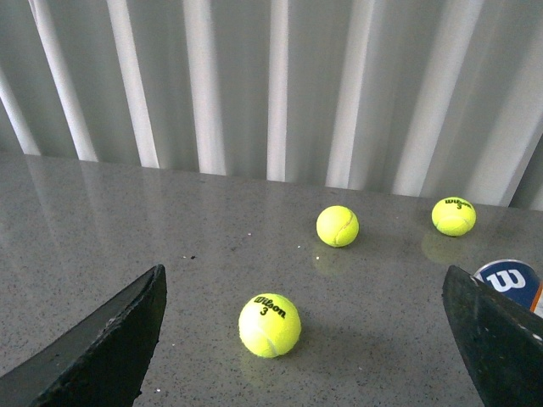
The can near (512, 277) to the ball near (270, 326), how far? (Unit: centimeters)
25.6 centimeters
